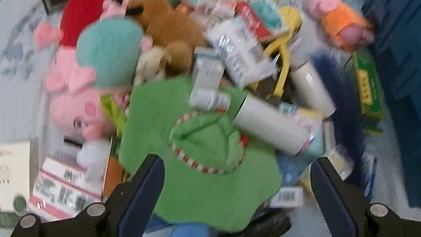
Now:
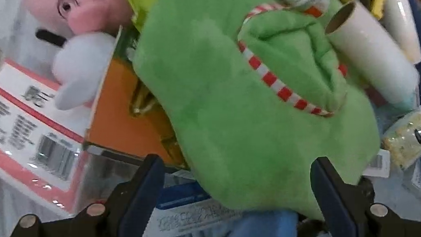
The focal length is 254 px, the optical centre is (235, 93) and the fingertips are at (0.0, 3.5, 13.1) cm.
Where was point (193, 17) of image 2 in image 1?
[143, 133]
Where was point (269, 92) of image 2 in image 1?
[186, 166]
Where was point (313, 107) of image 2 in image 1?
[213, 170]
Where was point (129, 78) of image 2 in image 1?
[118, 166]
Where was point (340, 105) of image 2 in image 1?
[236, 165]
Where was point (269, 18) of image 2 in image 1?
[186, 124]
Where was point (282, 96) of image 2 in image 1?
[193, 167]
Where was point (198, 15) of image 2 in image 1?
[146, 131]
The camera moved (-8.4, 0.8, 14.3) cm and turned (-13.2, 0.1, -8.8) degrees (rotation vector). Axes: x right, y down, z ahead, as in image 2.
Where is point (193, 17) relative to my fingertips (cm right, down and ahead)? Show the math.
Same point in image 1: (143, 133)
Lens distortion: too large to triangulate
Estimated depth ≈ 13.6 cm
Right of the camera = (x - centre x) × depth / focal length = (193 - 235) × 13.6 / 254 = -2.2 cm
Down from the camera = (y - centre y) × depth / focal length = (17 - 93) × 13.6 / 254 = -4.1 cm
Offset = (right, down, depth) - fingertips = (-2.2, -4.1, 13.6) - (0.0, 3.5, 13.1) = (-2.2, -7.6, 0.5) cm
Is that point where the fingertips would close? no
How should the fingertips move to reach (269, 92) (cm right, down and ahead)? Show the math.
Same point in image 1: (186, 166)
Lens distortion: small
With the camera's turn undone = (186, 166) rotated by (13.2, -0.1, 8.8) degrees = (181, 98)
Parallax in x = 181 - 269 = -88 px
Pixels from centre = 181 - 235 = -54 px
Depth = (focal length × move right - pixels from centre × move ahead) / parallax = (254 × (-8.4) - (-54) × 14.3) / (-88) = (-2133.6 - (-772.2)) / (-88) = -1361.4 / (-88) = 15.5 cm
Right of the camera = (x - centre x) × depth / focal length = (269 - 235) × 15.5 / 254 = 2.1 cm
Down from the camera = (y - centre y) × depth / focal length = (92 - 93) × 15.5 / 254 = -0.1 cm
Offset = (right, down, depth) - fingertips = (2.1, -0.1, 15.5) - (0.0, 3.5, 13.1) = (2.1, -3.6, 2.4) cm
Is that point where the fingertips would close? no
